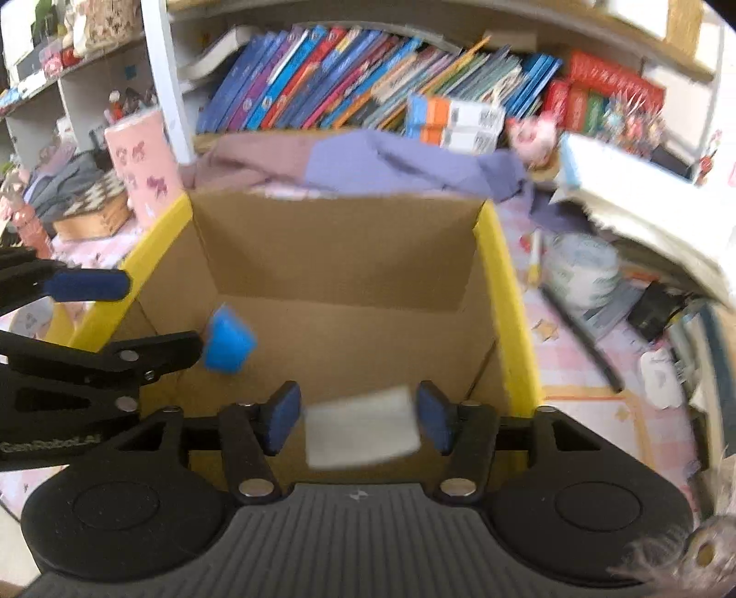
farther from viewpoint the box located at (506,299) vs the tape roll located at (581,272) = tape roll
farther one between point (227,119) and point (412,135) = point (227,119)
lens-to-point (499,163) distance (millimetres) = 447
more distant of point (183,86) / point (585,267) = point (183,86)
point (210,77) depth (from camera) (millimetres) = 508
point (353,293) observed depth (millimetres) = 304
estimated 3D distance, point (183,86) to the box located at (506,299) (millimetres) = 627
